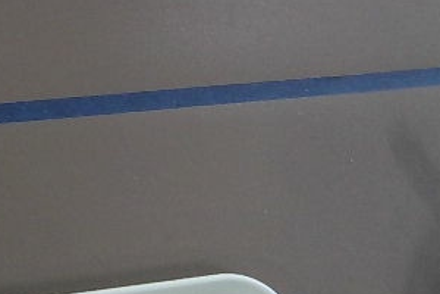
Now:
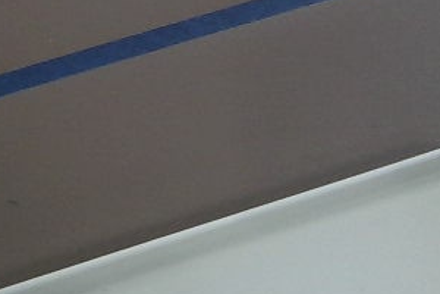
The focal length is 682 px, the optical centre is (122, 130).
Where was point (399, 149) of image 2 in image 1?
[186, 268]
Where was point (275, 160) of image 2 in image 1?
[62, 257]
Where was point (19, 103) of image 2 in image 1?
out of view
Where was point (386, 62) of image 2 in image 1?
[194, 182]
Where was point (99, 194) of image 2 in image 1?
out of view
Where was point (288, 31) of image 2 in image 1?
[108, 134]
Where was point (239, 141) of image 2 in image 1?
[33, 231]
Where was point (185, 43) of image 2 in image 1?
[6, 125]
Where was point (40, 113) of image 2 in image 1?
out of view
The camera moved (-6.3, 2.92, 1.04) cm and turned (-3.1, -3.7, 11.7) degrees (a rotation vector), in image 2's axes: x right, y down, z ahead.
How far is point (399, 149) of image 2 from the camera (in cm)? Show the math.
In image 1: (186, 268)
Lens distortion: small
Without the rotation = (186, 268) rotated by (3.1, 3.7, -11.7) degrees = (253, 211)
Parallax in x = 253 - 399 = -146 px
Pixels from centre = 253 - 122 = 131 px
Depth = (focal length · move right - pixels from centre · move ahead) / parallax = (682 · (-6.3) - 131 · 1.04) / (-146) = (-4296.6 - 136.24) / (-146) = -4432.84 / (-146) = 30.4 cm
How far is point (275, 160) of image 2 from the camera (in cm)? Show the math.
In image 1: (62, 257)
Lens distortion: small
Without the rotation = (62, 257) rotated by (3.1, 3.7, -11.7) degrees = (129, 224)
Parallax in x = 129 - 275 = -146 px
Pixels from centre = 129 - 122 = 7 px
Depth = (focal length · move right - pixels from centre · move ahead) / parallax = (682 · (-6.3) - 7 · 1.04) / (-146) = (-4296.6 - 7.28) / (-146) = -4303.88 / (-146) = 29.5 cm
